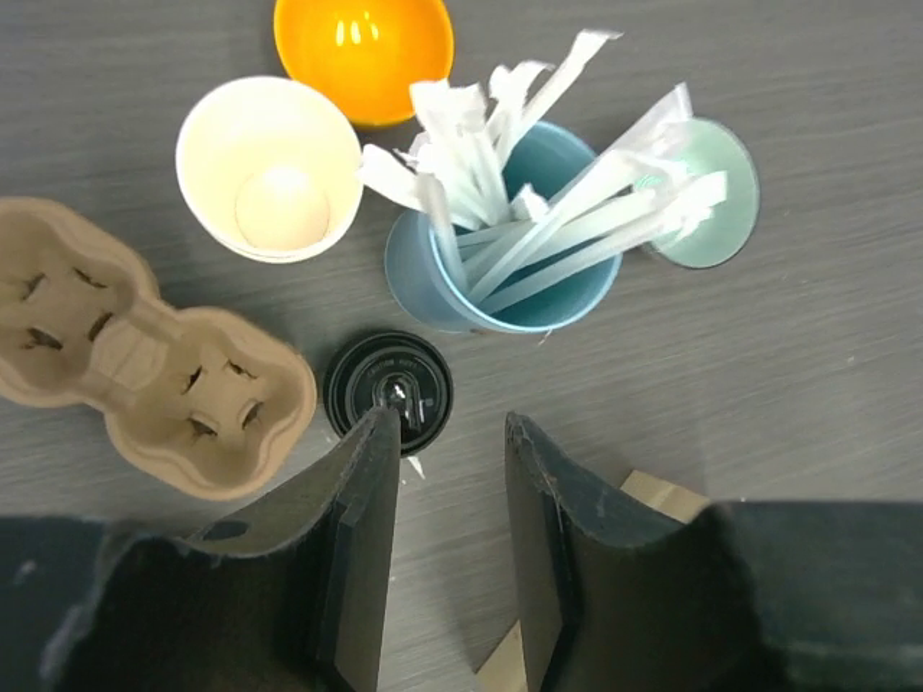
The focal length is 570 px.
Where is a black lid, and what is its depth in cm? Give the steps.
Location: (395, 371)
Opposite edges: (328, 370), (450, 407)
Size in the image = sqrt((450 - 328)**2 + (407 - 370)**2) = 127 px
True size ~ 8.5 cm
Distance = focal length * true size / size in the image = 570 * 8.5 / 127 = 38.1 cm
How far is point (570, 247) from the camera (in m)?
0.32
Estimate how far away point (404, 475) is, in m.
0.42
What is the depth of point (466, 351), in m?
0.43
